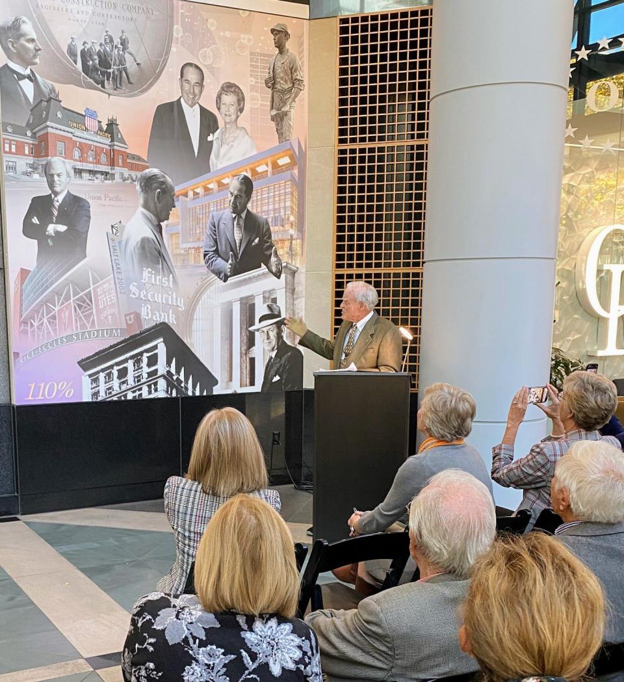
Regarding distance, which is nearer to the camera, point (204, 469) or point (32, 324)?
point (204, 469)

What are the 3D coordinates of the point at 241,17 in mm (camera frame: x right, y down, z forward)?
(-561, -2571, 5254)

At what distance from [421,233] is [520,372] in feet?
5.98

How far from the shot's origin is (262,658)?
1395mm

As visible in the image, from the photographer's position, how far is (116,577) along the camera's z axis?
373cm

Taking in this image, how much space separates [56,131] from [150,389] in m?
2.00

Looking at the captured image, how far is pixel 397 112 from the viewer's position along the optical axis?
540 cm

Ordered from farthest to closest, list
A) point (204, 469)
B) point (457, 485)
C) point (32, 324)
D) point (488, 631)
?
point (32, 324) → point (204, 469) → point (457, 485) → point (488, 631)

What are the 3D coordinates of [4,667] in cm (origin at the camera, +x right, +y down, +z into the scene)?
(-126, 134, 271)

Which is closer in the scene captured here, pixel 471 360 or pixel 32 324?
pixel 471 360

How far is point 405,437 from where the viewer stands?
12.7 ft

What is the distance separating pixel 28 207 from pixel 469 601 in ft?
14.5

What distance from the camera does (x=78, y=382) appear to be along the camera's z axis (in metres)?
4.90

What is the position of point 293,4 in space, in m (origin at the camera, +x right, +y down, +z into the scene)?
(-0.15, -2.77, 5.43)

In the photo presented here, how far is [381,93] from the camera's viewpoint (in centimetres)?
544

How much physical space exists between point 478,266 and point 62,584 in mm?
2972

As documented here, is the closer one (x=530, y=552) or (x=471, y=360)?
(x=530, y=552)

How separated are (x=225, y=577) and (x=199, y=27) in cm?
479

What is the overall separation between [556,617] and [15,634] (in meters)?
2.81

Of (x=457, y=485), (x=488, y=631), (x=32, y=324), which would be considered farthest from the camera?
(x=32, y=324)

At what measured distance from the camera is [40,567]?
3.84 metres

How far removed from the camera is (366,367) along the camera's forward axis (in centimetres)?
434

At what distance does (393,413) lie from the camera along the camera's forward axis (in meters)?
3.86
